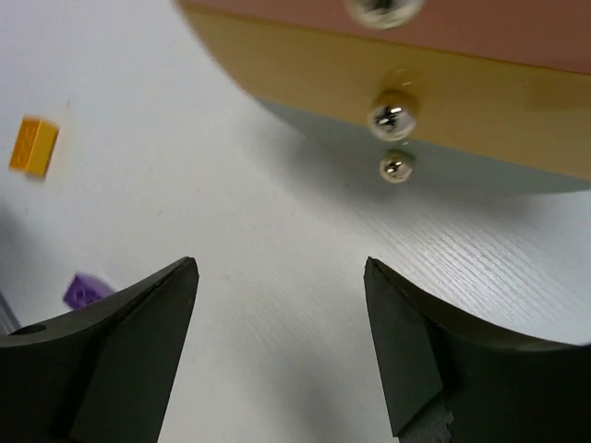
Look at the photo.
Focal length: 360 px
**Which half of the frame is the better place to drop a tool that must not touch the shiny knob at (397, 165), right or left?**
Left.

**If the robot grabbed at the view's centre and missed the drawer at (536, 32), which way should the next attempt move, right or left?**
Right.

**Turn this picture through a full turn: is the purple brick at (87, 290) then on the left or right of it?**
Left.

**A hand reaching in from which edge of the photo is less likely to knock the drawer at (536, 32), left or right?**
Left.

**Stitching this image onto the left end of a panorama, would the purple brick at (87, 290) sit nearer the stitch line than the far edge?**
No.

